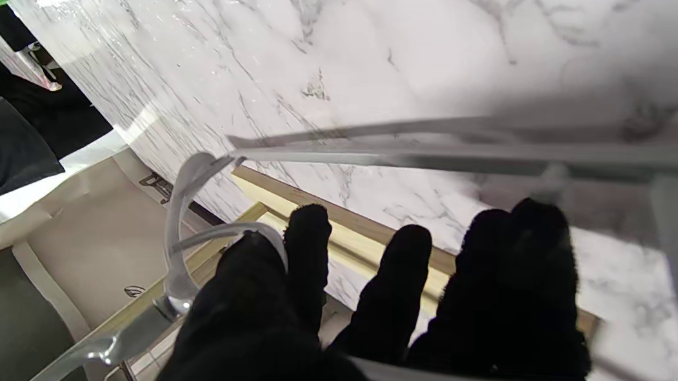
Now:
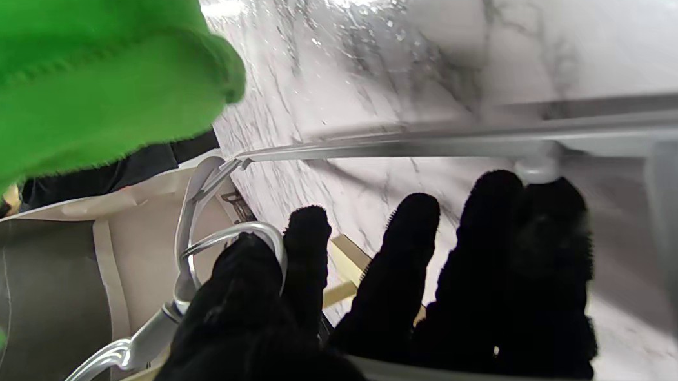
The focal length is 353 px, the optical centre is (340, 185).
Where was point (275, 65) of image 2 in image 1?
[120, 25]
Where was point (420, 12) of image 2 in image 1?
out of view
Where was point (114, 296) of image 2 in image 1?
[63, 306]
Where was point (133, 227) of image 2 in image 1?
[57, 238]
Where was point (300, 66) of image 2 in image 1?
[137, 17]
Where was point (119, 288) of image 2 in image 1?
[64, 297]
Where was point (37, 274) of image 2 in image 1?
out of view
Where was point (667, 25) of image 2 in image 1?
out of view
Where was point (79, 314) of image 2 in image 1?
[32, 334]
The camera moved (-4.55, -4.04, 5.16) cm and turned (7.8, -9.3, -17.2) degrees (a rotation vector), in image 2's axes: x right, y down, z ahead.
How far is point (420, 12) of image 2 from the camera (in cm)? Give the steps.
In image 1: out of view, so can't triangulate
Depth ≈ 15.5 cm
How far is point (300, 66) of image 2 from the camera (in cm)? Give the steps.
In image 1: (137, 17)
Lens distortion: small
Corrected for the turn = (137, 17) rotated by (-7.8, 9.3, 17.2) degrees = (259, 43)
Parallax in x = 259 - 300 = -41 px
Pixels from centre = 259 - 340 = -81 px
Depth = (focal length · move right - pixels from centre · move ahead) / parallax = (353 · (-4.55) - (-81) · 5.16) / (-41) = (-1606.15 - (-417.96)) / (-41) = -1188.19 / (-41) = 29.0 cm
